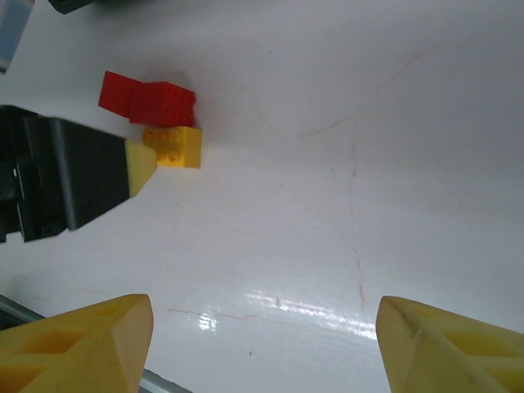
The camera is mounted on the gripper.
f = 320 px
> To set a sponge in the opposite half of the image from the yellow lego at (173, 147), should the robot put it in the right or left half?
right
> Seen from the camera, to align the gripper with the red legos, should I move the gripper right or left?
left
> Does the red legos lie within pixel columns 0 to width / 2?
yes
> Would the yellow lego at (173, 147) sit on the right once the photo is rotated through 180 degrees?
yes
